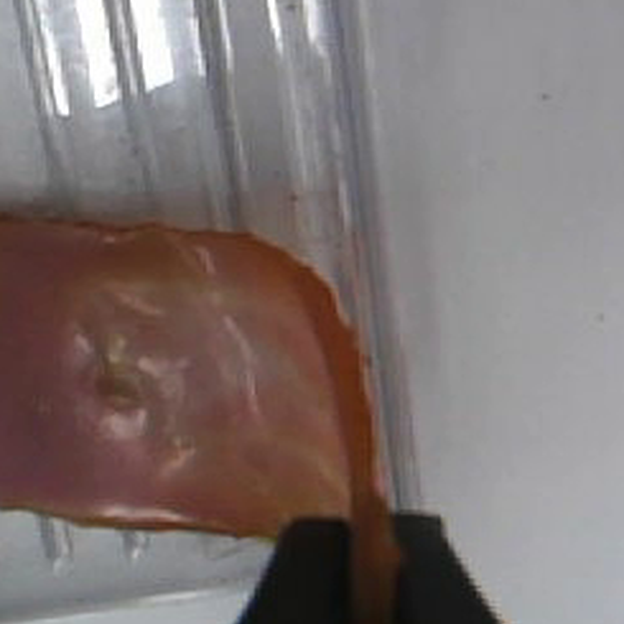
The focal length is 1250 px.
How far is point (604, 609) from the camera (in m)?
0.189
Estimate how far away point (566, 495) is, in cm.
18.3
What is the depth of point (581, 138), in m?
0.167
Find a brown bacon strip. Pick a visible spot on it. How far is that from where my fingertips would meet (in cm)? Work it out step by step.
Where the fingertips would meet: at (353, 607), depth ≈ 12.1 cm
Brown bacon strip: at (143, 403), depth ≈ 16.4 cm
Forward = object depth - fingertip depth = 16.4 - 12.1 = 4.3 cm
Right of the fingertips ≈ -2.7 cm
Down from the fingertips ≈ -1.5 cm
Distance = sqrt(forward^2 + right^2 + down^2) = sqrt(4.3^2 + (-2.7)^2 + (-1.5)^2) = 5.3 cm
